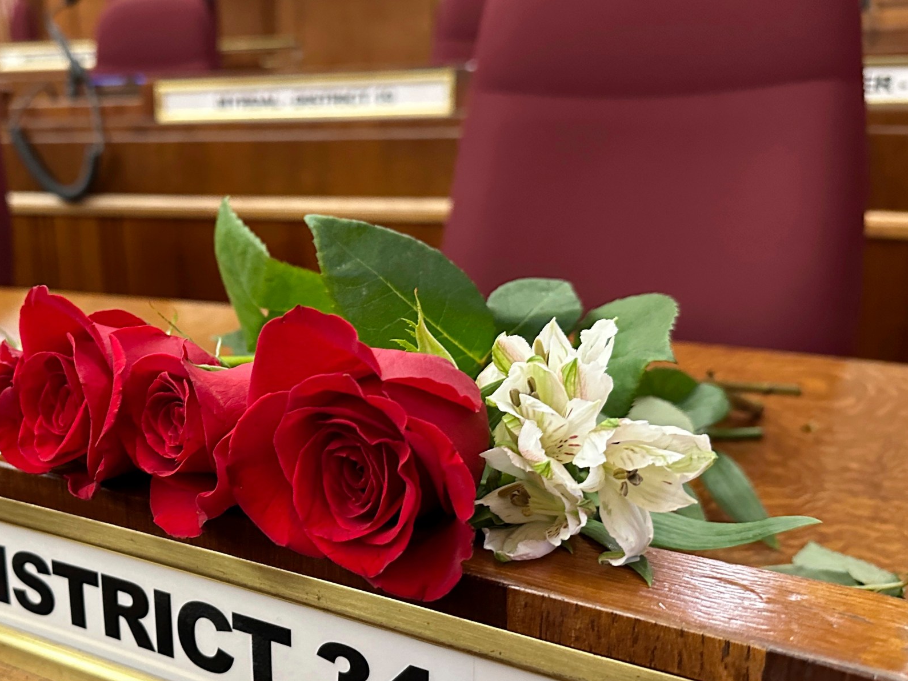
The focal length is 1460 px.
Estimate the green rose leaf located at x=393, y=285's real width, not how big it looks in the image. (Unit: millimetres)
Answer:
41 millimetres
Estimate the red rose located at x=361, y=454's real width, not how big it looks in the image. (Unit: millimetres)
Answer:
77 millimetres
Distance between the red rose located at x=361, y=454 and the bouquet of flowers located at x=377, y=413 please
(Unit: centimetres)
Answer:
1.4 centimetres
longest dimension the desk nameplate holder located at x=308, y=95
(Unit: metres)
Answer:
0.458 metres
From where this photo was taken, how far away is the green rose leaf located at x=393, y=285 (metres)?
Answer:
0.517 metres
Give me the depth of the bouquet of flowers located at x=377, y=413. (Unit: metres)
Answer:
0.440 metres
